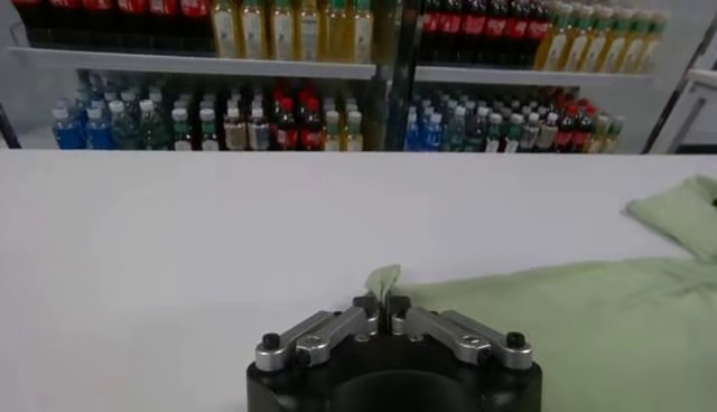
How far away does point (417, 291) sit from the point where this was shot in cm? 27.0 cm.
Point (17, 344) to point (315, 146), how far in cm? 98.1 cm.
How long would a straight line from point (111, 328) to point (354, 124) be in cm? 99.4 cm.
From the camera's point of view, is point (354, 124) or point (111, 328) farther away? Point (354, 124).
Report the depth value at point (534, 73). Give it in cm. 116.0 cm.
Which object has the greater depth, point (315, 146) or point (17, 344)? Point (315, 146).
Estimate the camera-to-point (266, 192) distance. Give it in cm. 33.5 cm.
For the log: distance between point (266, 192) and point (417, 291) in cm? 16.1 cm.
